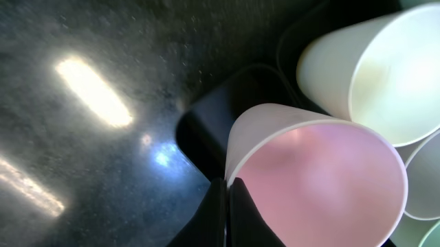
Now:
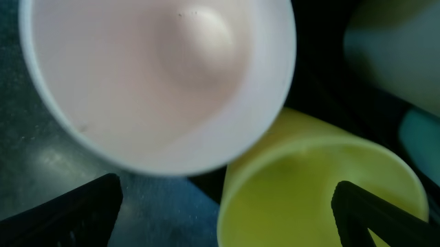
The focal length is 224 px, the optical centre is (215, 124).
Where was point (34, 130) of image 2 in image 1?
[102, 165]
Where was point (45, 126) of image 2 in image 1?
[113, 164]
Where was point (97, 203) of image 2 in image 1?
on the gripper
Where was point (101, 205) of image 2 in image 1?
on the gripper
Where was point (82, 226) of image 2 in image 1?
on the gripper
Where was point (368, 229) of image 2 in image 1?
on the gripper
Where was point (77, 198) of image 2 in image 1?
on the gripper
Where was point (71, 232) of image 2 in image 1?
on the gripper
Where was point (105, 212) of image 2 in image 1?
on the gripper
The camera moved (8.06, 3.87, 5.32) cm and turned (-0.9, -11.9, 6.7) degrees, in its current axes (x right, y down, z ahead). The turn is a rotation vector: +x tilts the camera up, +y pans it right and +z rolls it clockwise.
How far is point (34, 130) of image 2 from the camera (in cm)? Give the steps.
Match in image 1: (102, 165)
Lens distortion: small
Corrected for the turn = (102, 165) rotated by (0.9, 11.9, -6.7) degrees = (160, 168)
Shift in x = 160 - 34 = 126 px
Pixels from centre = 160 - 215 = -55 px
Depth = (focal length * move right - pixels from centre * move ahead) / shift = (224 * 8.06 - (-55) * 5.32) / 126 = (1805.44 - (-292.6)) / 126 = 2098.04 / 126 = 16.7 cm
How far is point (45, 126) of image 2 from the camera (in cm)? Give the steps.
Match in image 1: (113, 164)
Lens distortion: small
Corrected for the turn = (113, 164) rotated by (0.9, 11.9, -6.7) degrees = (170, 166)
Shift in x = 170 - 45 = 125 px
Pixels from centre = 170 - 215 = -45 px
Depth = (focal length * move right - pixels from centre * move ahead) / shift = (224 * 8.06 - (-45) * 5.32) / 125 = (1805.44 - (-239.4)) / 125 = 2044.84 / 125 = 16.4 cm
